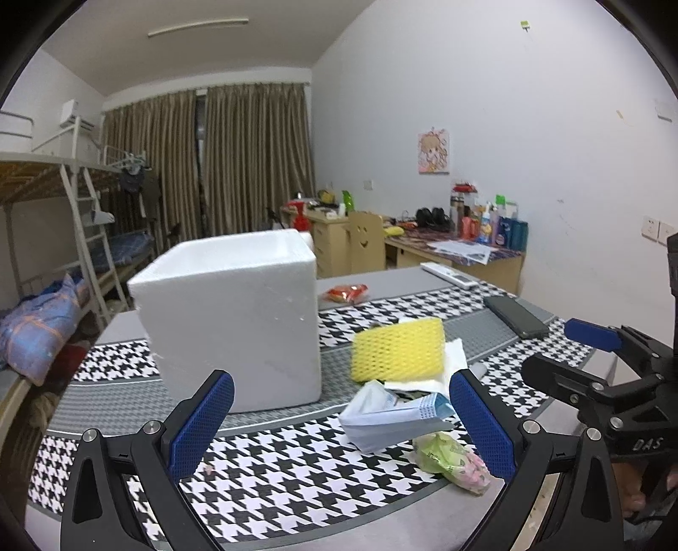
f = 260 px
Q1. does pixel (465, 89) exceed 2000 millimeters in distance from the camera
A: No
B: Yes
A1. A

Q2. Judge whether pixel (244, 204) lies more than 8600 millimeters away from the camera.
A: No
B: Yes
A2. A

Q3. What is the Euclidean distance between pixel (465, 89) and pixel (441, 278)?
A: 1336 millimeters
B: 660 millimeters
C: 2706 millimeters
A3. A

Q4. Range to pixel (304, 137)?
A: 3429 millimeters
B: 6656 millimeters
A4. A

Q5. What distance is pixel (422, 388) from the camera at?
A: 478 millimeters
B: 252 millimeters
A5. B

